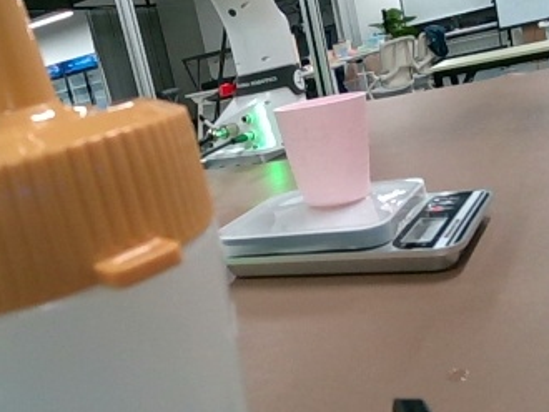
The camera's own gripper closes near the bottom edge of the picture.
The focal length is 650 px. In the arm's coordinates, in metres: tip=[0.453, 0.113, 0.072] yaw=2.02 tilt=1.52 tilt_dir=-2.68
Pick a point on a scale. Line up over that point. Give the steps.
Scale: at (355, 231)
Spot straight below the gripper: below the picture
Gap right in the picture: about 0.077 m
Gap up in the picture: about 0.287 m
Picture right, in the arm's axes = (cos(yaw), sin(yaw)) = (cos(2.02), sin(2.02)) = (-0.434, 0.901)
Picture up, in the arm's axes = (-sin(yaw), cos(yaw)) = (-0.901, -0.434)
Move = gap right * picture right + gap up * picture up = 0.077 * (-0.434, 0.901) + 0.287 * (-0.901, -0.434) = (-0.292, -0.055) m
Goal = tip + move = (0.453, 0.113) + (-0.292, -0.055) = (0.161, 0.058) m
Distance to move = sqrt((-0.292)^2 + (-0.055)^2) = 0.297 m
Lined up already (within 0.02 m)? 0.297 >= 0.02, so no
